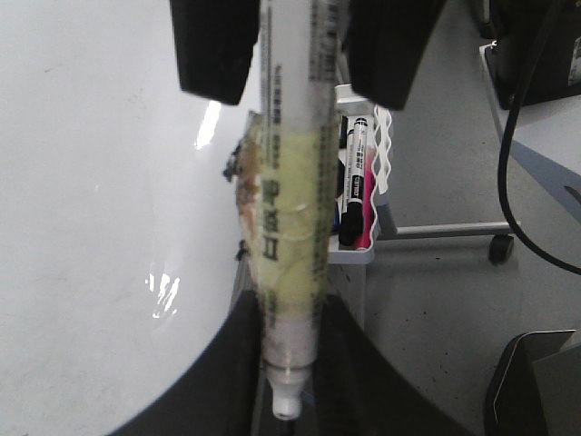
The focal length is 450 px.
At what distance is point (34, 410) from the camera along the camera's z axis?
0.615 feet

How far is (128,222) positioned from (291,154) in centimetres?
17.8

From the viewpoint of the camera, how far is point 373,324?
3.900 feet

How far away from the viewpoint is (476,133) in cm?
143.9

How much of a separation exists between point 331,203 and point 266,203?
14mm

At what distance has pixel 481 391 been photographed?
39.95 inches

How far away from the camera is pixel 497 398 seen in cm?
91.9

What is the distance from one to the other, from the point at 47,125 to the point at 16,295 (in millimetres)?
92

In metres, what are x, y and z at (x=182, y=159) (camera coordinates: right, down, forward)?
(-0.066, -0.025, 0.273)

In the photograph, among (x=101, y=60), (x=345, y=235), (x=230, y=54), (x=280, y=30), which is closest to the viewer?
(x=280, y=30)

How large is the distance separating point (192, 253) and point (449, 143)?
1344mm

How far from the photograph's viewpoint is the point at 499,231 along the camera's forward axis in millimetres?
1174

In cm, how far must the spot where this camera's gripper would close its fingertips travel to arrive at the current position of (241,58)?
7.6

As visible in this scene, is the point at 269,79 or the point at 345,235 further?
the point at 345,235

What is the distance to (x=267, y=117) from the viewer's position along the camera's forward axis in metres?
0.085

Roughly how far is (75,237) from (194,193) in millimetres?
69

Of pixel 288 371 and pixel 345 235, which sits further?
pixel 345 235

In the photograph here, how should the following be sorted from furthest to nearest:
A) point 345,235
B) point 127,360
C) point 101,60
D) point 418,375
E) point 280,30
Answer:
point 418,375 > point 345,235 > point 101,60 > point 127,360 > point 280,30

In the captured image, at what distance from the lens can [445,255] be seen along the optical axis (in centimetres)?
122.5

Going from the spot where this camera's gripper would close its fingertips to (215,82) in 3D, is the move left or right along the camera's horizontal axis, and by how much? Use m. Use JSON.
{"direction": "left", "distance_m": 0.022}

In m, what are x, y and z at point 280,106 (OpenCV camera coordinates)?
(-0.002, -0.017, 0.083)

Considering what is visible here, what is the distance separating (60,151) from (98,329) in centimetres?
9.6

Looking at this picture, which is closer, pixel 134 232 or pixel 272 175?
pixel 272 175

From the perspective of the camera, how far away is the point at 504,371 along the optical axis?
3.005 feet

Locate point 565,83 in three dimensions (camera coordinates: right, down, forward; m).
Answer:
(0.230, -0.098, 0.380)

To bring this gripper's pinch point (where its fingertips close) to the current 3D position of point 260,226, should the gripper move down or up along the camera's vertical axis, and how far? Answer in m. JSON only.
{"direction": "up", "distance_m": 0.027}

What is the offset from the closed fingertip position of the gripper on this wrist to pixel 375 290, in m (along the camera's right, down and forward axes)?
(0.233, 0.217, 1.125)
